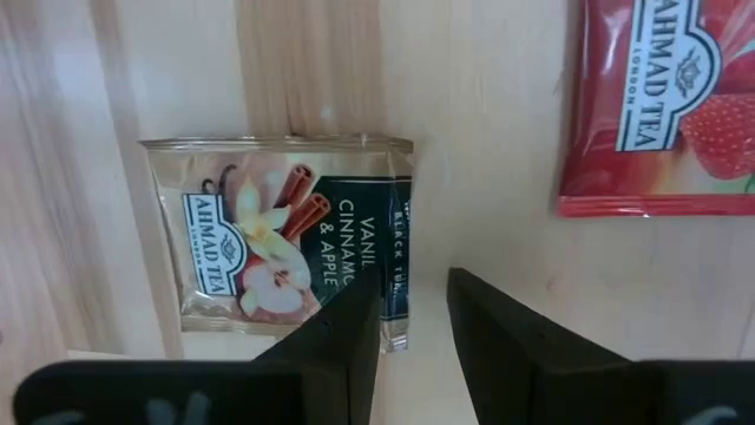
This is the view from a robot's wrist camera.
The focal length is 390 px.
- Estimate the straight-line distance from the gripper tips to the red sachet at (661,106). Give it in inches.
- Close to 3 in.
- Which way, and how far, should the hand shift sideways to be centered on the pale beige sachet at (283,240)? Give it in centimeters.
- Best guess: 4 cm left.
